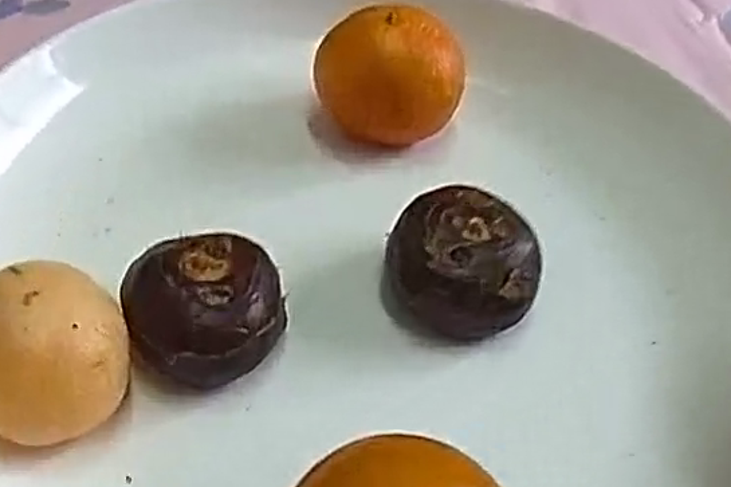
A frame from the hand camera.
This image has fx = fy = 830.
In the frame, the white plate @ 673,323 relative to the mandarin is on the right.
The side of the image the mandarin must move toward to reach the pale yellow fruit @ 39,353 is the left.
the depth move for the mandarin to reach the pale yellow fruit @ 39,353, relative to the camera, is closer
